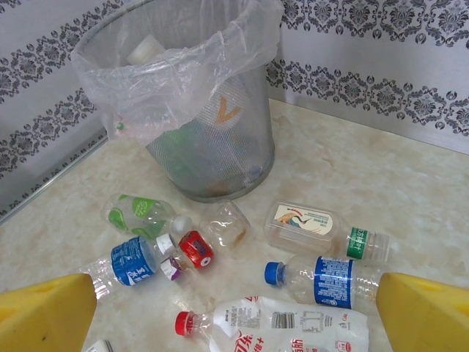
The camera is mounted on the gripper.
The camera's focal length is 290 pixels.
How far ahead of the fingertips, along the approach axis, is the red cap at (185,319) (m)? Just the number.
0.186
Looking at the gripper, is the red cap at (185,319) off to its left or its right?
left
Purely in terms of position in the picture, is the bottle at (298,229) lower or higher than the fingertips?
higher
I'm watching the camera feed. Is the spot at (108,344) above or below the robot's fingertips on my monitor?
below
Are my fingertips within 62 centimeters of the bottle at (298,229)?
yes
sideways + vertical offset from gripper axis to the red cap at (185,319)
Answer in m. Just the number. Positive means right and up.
-0.064, -0.252
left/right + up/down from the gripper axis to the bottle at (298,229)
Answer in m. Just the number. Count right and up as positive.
0.086, -0.156
